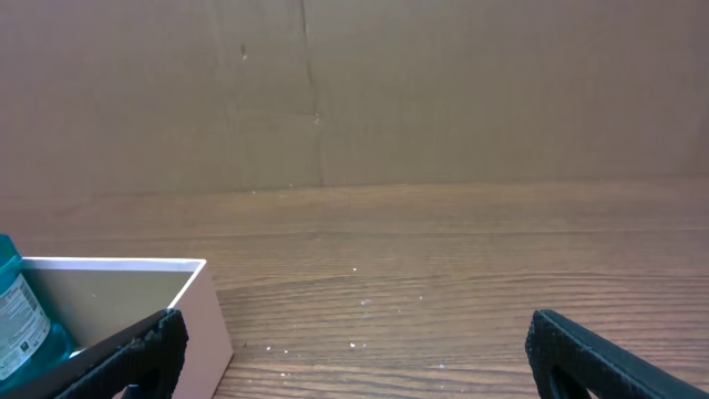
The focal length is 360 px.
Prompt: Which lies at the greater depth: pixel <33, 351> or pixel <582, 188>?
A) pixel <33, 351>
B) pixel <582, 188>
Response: B

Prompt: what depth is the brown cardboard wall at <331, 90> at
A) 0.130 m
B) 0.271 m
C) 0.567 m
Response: C

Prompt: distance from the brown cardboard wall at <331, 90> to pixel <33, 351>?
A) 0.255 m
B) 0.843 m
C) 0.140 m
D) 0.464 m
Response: D

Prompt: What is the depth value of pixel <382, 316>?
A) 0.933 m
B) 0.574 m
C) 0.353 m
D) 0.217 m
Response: C

